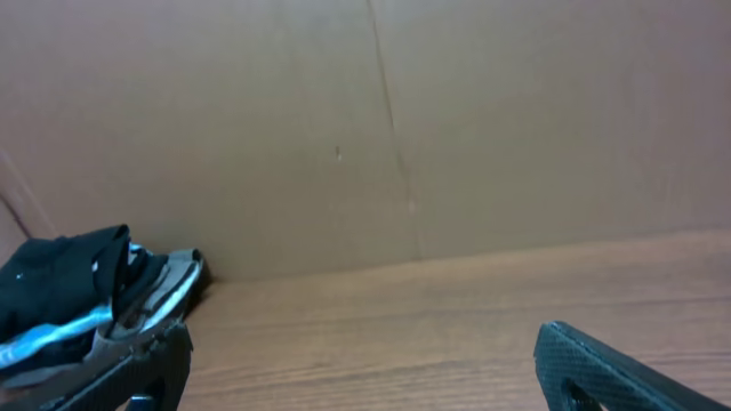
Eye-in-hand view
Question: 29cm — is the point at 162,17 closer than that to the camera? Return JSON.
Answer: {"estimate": false}

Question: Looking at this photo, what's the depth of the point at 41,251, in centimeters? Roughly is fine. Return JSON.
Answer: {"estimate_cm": 62}

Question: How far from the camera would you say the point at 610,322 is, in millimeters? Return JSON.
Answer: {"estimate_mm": 407}

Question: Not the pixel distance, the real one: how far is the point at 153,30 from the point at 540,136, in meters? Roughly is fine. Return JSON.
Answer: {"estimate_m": 0.65}

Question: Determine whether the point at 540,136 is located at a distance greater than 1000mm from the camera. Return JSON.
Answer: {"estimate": false}

